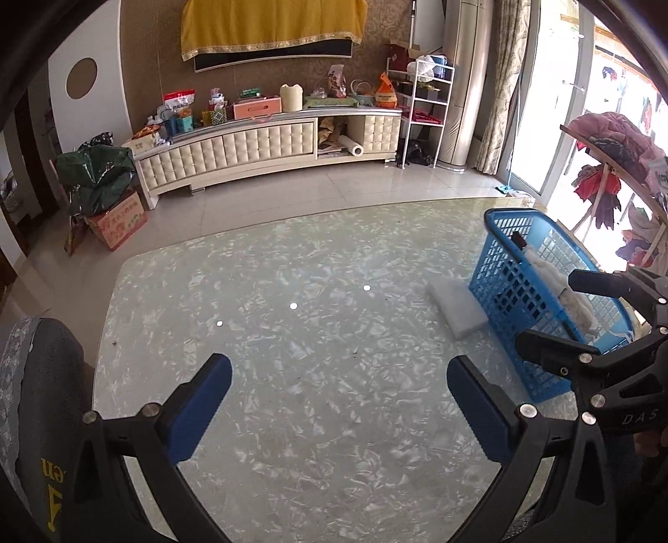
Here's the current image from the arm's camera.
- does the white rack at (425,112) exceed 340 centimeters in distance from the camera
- Nope
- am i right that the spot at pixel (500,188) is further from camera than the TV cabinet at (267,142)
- Yep
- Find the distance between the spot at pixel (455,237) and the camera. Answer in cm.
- Around 44.6 centimeters
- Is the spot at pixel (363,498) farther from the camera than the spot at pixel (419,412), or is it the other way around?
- The spot at pixel (419,412)
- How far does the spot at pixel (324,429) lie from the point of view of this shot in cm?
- Around 22.7 centimeters
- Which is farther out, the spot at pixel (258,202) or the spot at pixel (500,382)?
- The spot at pixel (258,202)
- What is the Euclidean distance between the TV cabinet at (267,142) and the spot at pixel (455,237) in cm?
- Around 125.9 centimeters
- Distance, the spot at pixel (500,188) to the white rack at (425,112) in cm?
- Around 81.3 centimeters
